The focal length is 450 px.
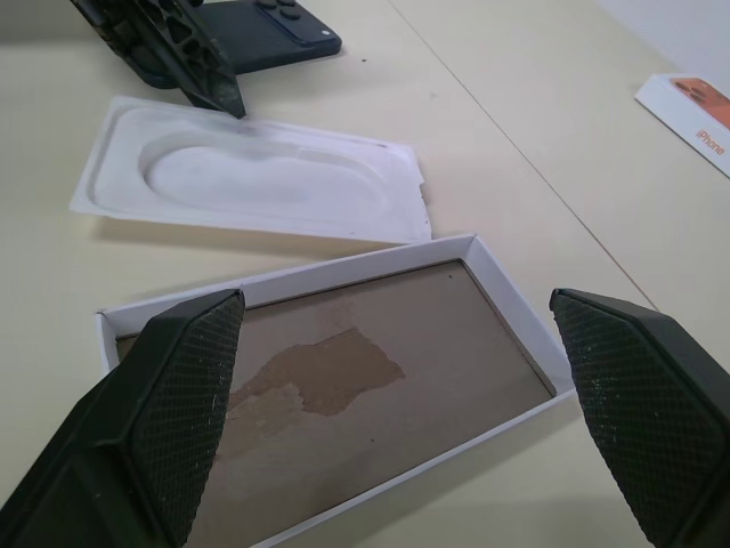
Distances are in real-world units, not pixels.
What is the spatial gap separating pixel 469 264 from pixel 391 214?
5.1cm

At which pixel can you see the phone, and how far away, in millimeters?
(278, 34), 330 millimeters

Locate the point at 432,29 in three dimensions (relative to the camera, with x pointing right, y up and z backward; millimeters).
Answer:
(71, 234, -428)

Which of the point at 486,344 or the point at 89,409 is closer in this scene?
the point at 89,409

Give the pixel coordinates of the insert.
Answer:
(252, 170)

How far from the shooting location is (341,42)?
353 mm

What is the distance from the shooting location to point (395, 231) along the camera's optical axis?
24.3 cm

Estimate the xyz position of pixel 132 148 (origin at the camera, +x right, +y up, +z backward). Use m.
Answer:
(-0.117, 0.064, -0.230)

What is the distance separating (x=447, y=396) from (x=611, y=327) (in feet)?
0.428

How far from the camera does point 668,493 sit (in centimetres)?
6.4

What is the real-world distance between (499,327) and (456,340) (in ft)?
0.089

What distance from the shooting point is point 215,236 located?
0.734 ft

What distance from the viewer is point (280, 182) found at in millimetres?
252

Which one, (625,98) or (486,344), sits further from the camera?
(625,98)

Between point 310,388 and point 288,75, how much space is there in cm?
23.2

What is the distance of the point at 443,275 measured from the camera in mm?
245

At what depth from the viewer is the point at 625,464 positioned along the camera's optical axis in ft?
0.244

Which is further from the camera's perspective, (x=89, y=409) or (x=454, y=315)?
(x=454, y=315)

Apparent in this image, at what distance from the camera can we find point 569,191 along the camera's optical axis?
1.049 feet
